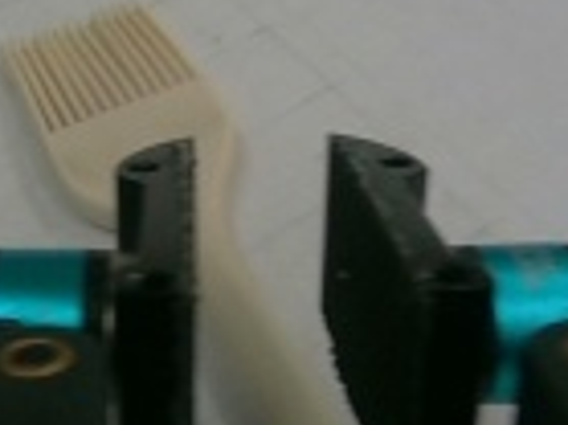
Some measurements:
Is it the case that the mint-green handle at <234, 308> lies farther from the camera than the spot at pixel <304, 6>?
No.
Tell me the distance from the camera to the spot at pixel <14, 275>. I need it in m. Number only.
0.077
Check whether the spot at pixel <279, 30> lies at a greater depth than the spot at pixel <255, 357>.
Yes.
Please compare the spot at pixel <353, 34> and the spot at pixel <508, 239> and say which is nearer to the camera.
spot at pixel <508, 239>
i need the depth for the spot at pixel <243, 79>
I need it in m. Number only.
0.168
